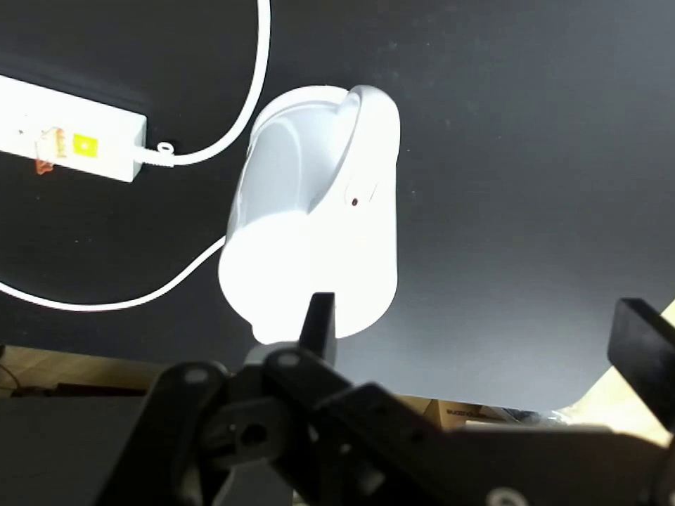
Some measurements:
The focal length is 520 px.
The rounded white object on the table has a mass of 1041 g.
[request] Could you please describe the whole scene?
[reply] A rounded white plastic object lies on a dark tabletop, with a white cable running to its left side. At the upper left is part of a white rectangular block with a thicker white cord coming out of its end. Black gripper parts fill much of the bottom of the view, with some cardboard and other items visible beyond the table's edge.
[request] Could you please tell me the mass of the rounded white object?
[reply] 1041 g
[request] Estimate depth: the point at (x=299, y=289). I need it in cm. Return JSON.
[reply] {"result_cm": 35.7}
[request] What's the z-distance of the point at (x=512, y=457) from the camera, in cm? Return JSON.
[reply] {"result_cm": 8.6}
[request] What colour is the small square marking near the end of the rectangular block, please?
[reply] The small square marking is yellow.
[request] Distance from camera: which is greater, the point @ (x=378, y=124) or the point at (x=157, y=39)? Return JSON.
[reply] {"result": "point at (x=157, y=39)"}
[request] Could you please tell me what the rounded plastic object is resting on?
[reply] It is resting on the dark tabletop.
